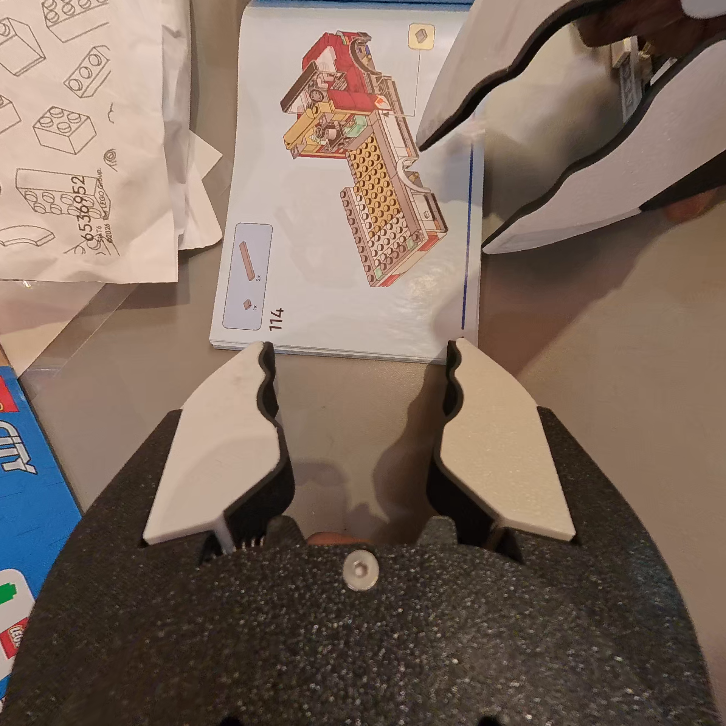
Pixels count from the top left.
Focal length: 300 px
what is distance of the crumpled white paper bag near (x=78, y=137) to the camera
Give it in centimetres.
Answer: 12.1
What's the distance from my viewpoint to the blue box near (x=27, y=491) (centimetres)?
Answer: 12.4
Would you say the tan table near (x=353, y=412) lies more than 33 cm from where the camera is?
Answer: No.
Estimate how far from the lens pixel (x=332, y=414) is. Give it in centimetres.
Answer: 14.5
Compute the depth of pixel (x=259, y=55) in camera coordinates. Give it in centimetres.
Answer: 15.9
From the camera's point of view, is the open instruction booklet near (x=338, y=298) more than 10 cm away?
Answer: Yes.
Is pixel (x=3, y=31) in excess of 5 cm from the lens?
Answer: Yes.
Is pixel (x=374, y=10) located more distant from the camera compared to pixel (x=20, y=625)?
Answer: Yes.
